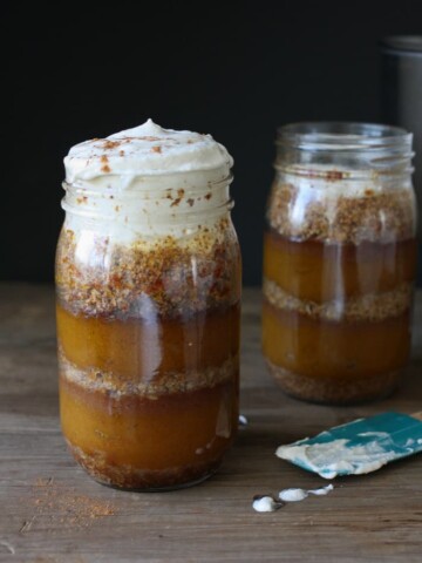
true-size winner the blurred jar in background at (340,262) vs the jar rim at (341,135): The blurred jar in background.
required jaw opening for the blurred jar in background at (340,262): 75 mm.
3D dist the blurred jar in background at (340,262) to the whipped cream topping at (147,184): 151 mm.
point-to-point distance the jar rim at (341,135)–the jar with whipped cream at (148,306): 201 mm.
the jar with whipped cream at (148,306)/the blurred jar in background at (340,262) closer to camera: The jar with whipped cream.
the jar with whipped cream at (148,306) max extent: 157 mm.
